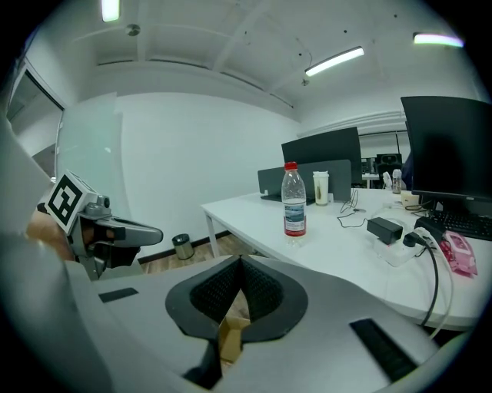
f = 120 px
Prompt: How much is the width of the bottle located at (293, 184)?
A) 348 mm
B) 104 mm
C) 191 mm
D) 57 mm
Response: D

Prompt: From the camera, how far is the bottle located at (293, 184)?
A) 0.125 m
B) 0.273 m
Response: B

